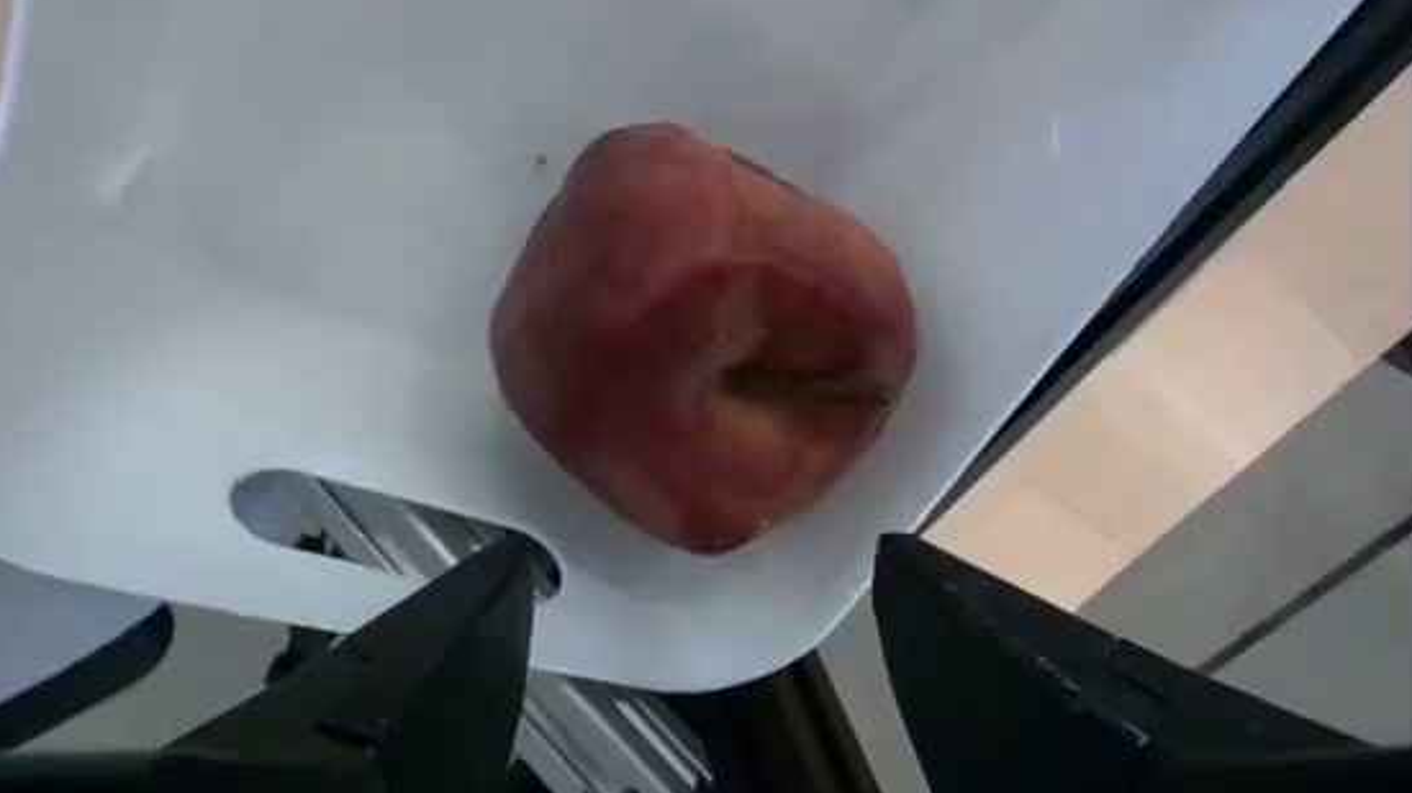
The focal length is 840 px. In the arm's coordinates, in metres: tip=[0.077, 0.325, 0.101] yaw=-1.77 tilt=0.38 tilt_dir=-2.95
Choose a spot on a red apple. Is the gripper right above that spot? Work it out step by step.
Red apple: at (704, 332)
Going straight down, the gripper lands at: (693, 460)
Gap right in the image ≈ 0.002 m
Gap up in the image ≈ 0.019 m
Image right, in the arm's axes = (cos(yaw), sin(yaw)) = (cos(-1.77), sin(-1.77)) = (-0.198, -0.980)
Image up, in the arm's axes = (-sin(yaw), cos(yaw)) = (0.980, -0.198)
Move = gap right × image right + gap up × image up = 0.002 × (-0.198, -0.980) + 0.019 × (0.980, -0.198) = (0.018, -0.006) m
Goal = tip + move = (0.077, 0.325) + (0.018, -0.006) = (0.095, 0.319) m
Length of the move = √(0.018² + (-0.006)²) = 0.019 m
Lined up (within 0.02 m)? 0.019 < 0.02, so yes
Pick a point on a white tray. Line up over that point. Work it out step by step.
White tray: at (214, 263)
Going straight down, the gripper lands at: (693, 460)
Gap right in the image ≈ -0.086 m
Gap up in the image ≈ 0.002 m
Image right, in the arm's axes = (cos(yaw), sin(yaw)) = (cos(-1.77), sin(-1.77)) = (-0.198, -0.980)
Image up, in the arm's axes = (-sin(yaw), cos(yaw)) = (0.980, -0.198)
Move = gap right × image right + gap up × image up = -0.086 × (-0.198, -0.980) + 0.002 × (0.980, -0.198) = (0.019, 0.084) m
Goal = tip + move = (0.077, 0.325) + (0.019, 0.084) = (0.096, 0.409) m
Length of the move = √(0.019² + 0.084²) = 0.086 m
Lined up to begin with (within 0.02 m)? 0.086 ≥ 0.02, so no
